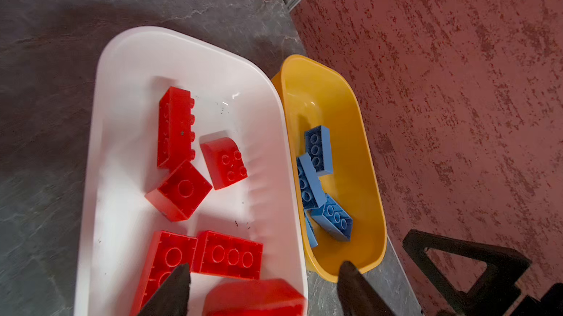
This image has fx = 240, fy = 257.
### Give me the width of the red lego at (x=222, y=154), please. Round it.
4 cm

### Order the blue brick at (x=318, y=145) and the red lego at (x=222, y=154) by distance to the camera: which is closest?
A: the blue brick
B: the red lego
B

